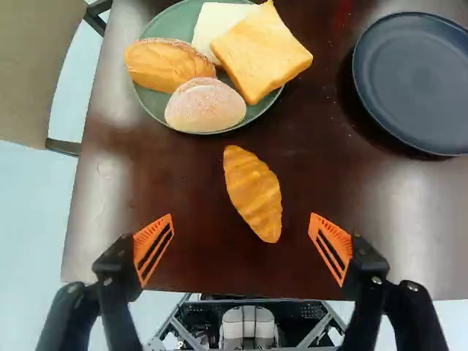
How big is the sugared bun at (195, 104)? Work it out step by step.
Actual span ≈ 10.4 cm
Edge pixels: (167, 104), (245, 104)
Apparent span = 245 − 167 = 78 px
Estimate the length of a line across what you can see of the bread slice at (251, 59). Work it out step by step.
Actual span ≈ 10.7 cm
Edge pixels: (229, 76), (289, 31)
Apparent span = √((289 − 229)² + (76 − 31)²) = 75 px
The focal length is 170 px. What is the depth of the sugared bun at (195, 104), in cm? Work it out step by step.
Distance from the camera = focal length × actual span ÷ apparent span = 170 × 10.4 ÷ 78 = 22.7 cm
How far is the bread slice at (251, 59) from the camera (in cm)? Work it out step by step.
Distance from the camera = focal length × actual span ÷ apparent span = 170 × 10.7 ÷ 75 = 24.3 cm
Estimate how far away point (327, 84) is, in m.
0.28
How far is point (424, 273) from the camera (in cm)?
23.0
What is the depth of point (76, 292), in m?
0.10
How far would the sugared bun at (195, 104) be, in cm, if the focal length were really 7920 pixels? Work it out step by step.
Distance from the camera = focal length × actual span ÷ apparent span = 7920 × 10.4 ÷ 78 = 1056.0 cm
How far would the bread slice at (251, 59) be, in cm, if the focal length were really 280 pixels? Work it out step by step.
Distance from the camera = focal length × actual span ÷ apparent span = 280 × 10.7 ÷ 75 = 39.9 cm
